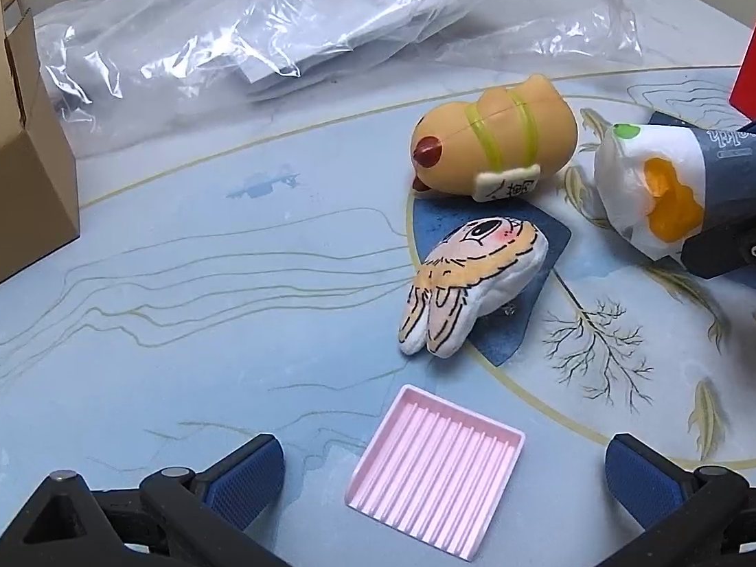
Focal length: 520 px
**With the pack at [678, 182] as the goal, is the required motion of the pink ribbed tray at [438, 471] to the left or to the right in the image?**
Right

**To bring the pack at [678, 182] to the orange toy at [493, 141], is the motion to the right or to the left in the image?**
Left

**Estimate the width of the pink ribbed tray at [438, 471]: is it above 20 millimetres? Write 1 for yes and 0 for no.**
1

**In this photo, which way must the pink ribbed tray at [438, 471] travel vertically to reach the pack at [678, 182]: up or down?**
Up

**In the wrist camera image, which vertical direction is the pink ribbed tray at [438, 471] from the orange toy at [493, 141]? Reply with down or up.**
Down

